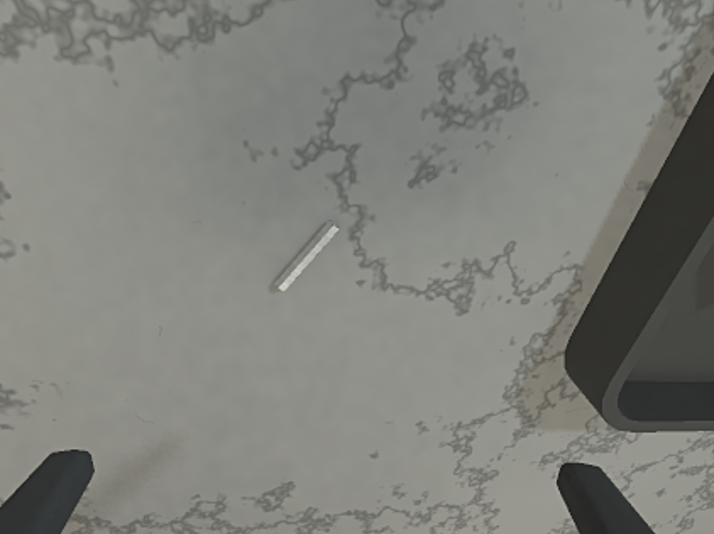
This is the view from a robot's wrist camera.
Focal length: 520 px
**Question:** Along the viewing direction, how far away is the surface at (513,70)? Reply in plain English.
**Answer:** Roughly 17.8 cm.

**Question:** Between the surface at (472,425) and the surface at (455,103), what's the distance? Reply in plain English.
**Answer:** Around 17.0 cm.

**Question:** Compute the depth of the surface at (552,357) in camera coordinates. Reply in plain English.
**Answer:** It's 26.1 cm away.

